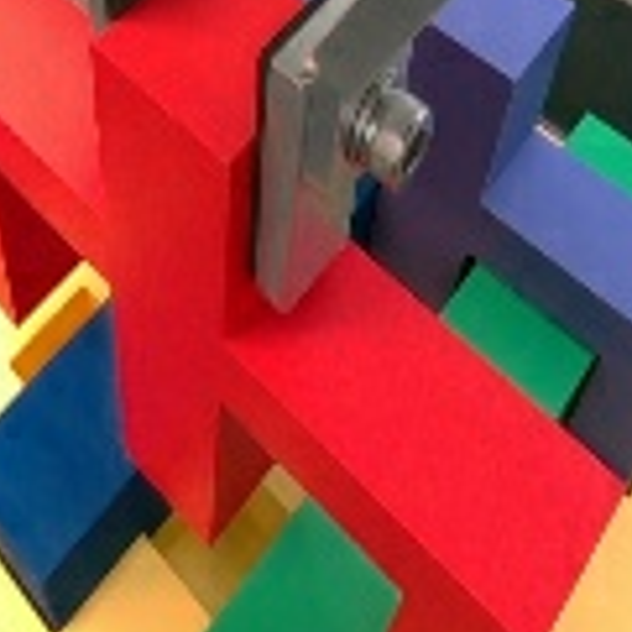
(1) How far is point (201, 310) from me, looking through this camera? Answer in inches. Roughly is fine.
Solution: 6 inches
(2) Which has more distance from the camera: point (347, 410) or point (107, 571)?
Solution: point (107, 571)
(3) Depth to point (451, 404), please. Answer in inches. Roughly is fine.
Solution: 6 inches
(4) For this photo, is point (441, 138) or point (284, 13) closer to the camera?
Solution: point (284, 13)
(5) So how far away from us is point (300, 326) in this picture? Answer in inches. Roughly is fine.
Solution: 6 inches
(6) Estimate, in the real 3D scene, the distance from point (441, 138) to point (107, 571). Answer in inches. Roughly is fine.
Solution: 5 inches
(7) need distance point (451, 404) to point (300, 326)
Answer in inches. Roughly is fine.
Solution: 1 inch
